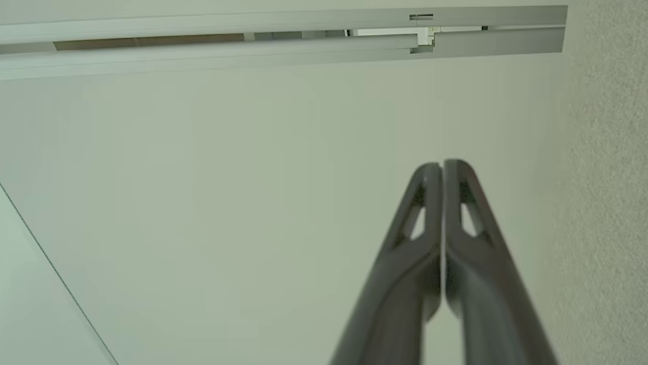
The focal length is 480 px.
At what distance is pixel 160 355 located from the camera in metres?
1.208

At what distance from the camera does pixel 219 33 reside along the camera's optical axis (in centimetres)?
74.3

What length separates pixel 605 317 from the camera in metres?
0.303

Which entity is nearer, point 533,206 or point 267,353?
point 533,206

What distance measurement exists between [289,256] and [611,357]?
0.738 meters

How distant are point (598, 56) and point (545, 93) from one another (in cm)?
46.7

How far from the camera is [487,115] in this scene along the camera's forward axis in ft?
2.518

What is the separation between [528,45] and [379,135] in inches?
11.19

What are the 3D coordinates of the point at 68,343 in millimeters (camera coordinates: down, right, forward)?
(348, -545, 1203)

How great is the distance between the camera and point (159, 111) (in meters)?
0.827

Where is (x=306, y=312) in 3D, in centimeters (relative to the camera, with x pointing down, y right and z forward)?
(27.7, -3.2, 108.7)

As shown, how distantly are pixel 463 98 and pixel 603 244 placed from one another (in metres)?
0.491

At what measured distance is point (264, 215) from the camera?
935 mm

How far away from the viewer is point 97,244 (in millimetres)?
1012

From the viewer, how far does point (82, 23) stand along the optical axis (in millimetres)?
758

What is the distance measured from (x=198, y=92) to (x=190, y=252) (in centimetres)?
34.8

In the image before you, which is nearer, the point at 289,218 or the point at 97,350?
the point at 289,218

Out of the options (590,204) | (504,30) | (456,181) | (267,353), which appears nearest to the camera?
(456,181)

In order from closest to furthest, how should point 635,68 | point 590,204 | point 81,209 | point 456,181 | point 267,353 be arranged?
point 456,181, point 635,68, point 590,204, point 81,209, point 267,353

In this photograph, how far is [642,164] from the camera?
0.237 m

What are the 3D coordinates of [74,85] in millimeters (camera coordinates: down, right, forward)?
(-151, -377, 815)

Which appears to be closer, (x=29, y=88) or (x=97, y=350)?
(x=29, y=88)

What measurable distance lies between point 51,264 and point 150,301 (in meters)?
0.194
